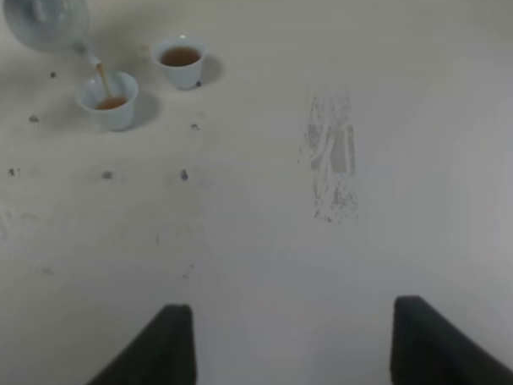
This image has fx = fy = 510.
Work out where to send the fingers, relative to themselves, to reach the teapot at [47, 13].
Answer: left: 19.8 cm, up: 4.9 cm, forward: 38.2 cm
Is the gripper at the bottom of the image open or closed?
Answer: The gripper is open.
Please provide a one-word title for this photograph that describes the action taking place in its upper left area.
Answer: Pouring
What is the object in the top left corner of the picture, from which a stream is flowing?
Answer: A white pouring vessel
